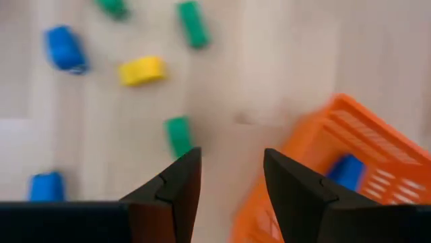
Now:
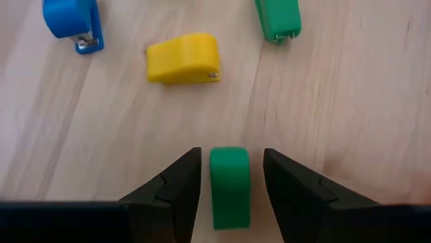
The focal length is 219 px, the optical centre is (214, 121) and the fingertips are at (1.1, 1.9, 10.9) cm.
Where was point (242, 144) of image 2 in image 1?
[185, 112]
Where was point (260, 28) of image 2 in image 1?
[186, 37]
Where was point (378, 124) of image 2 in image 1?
[264, 87]
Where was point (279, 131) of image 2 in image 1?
[207, 100]
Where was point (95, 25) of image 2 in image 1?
[81, 56]
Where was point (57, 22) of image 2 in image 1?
[62, 61]
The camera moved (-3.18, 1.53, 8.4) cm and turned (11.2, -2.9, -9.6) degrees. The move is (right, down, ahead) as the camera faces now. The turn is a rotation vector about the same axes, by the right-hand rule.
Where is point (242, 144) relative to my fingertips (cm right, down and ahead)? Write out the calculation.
Match in image 1: (185, 112)
Lens distortion: small
Corrected for the turn = (185, 112) rotated by (-11.2, 2.9, 9.6) degrees = (194, 151)
Disparity in x = 194 - 242 = -48 px
Pixels from centre = 194 - 214 = -20 px
Depth = (focal length * move right - pixels from centre * move ahead) / disparity = (219 * (-3.18) - (-20) * 8.4) / (-48) = (-696.42 - (-168)) / (-48) = -528.42 / (-48) = 11.0 cm
Right of the camera = (x - centre x) * depth / focal length = (242 - 214) * 11.0 / 219 = 1.4 cm
Down from the camera = (y - centre y) * depth / focal length = (144 - 121) * 11.0 / 219 = 1.2 cm
Offset = (right, down, depth) - fingertips = (1.4, 1.2, 11.0) - (1.1, 1.9, 10.9) = (0.3, -0.7, 0.1) cm
Would the fingertips close on that exact spot? yes
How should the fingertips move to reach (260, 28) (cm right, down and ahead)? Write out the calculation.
Match in image 1: (186, 37)
Lens distortion: small
Corrected for the turn = (186, 37) rotated by (-11.2, 2.9, 9.6) degrees = (208, 81)
Disparity in y = 81 - 28 = 53 px
Pixels from centre = 81 - 121 = -40 px
Depth = (focal length * move down - pixels from centre * move ahead) / disparity = (219 * 1.53 - (-40) * 8.4) / 53 = (335.07 - (-336)) / 53 = 671.07 / 53 = 12.7 cm
Right of the camera = (x - centre x) * depth / focal length = (260 - 214) * 12.7 / 219 = 2.7 cm
Down from the camera = (y - centre y) * depth / focal length = (28 - 121) * 12.7 / 219 = -5.4 cm
Offset = (right, down, depth) - fingertips = (2.7, -5.4, 12.7) - (1.1, 1.9, 10.9) = (1.6, -7.3, 1.8) cm
Would the fingertips close on that exact spot? no
